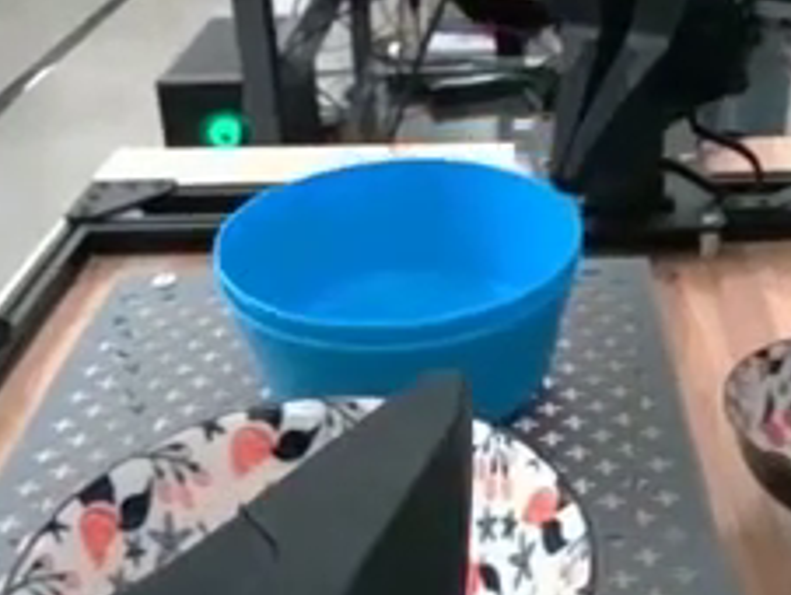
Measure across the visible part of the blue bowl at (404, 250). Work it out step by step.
Real span: about 12.2 cm
Edge pixels: (215, 252), (579, 252)
Apparent span = 579 - 215 = 364 px
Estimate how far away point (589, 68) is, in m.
0.40
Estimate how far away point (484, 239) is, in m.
0.42
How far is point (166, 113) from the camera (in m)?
2.14
